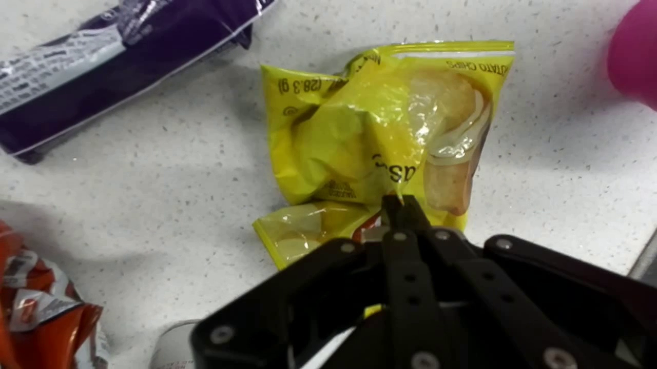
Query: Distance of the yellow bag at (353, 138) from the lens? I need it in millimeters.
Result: The camera is 160 mm from the yellow bag at (353, 138).
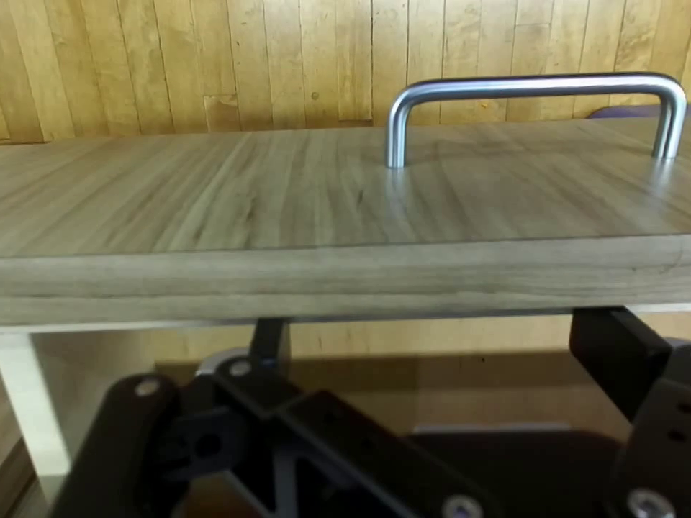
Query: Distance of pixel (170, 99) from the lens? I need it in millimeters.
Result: The camera is 832 mm from pixel (170, 99).
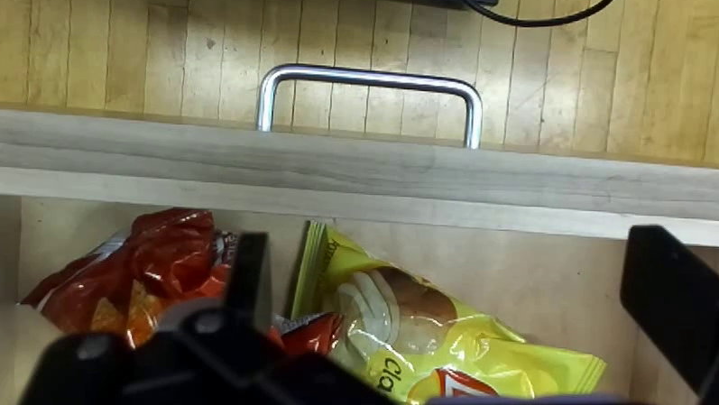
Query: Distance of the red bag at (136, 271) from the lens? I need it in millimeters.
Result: The camera is 281 mm from the red bag at (136, 271).
